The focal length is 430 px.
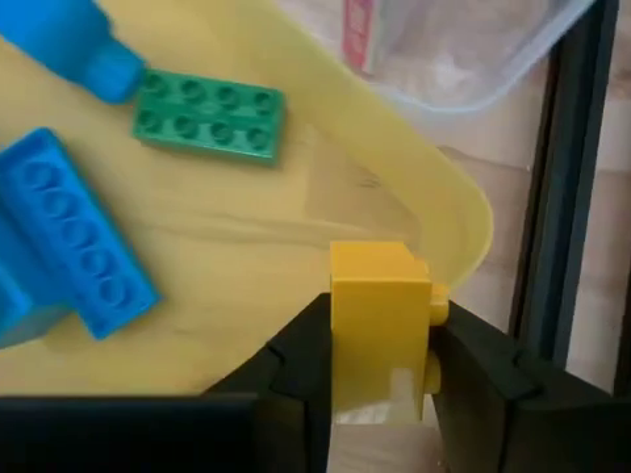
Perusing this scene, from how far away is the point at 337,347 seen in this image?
84 mm

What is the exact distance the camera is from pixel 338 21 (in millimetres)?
215

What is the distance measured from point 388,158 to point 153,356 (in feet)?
0.476

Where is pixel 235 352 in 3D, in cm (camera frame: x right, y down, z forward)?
(-3.8, 5.6, 20.7)

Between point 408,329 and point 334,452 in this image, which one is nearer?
point 408,329

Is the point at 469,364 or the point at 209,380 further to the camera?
the point at 209,380

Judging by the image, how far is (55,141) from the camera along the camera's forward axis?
0.664 ft

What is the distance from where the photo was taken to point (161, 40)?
21.7 cm

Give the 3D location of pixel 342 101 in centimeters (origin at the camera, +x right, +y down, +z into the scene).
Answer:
(1.1, -5.5, 17.5)

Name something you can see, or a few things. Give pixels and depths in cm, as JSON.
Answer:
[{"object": "yellow brick", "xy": [379, 315], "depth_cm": 8.3}]

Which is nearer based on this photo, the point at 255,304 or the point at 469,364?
the point at 469,364

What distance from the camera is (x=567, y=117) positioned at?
0.625ft

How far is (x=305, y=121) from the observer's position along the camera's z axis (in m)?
0.212

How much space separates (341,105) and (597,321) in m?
0.161

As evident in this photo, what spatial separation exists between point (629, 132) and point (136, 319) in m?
0.262

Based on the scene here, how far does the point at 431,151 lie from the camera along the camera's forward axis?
0.144m

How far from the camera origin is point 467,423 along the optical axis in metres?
0.074

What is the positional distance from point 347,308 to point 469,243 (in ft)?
0.284
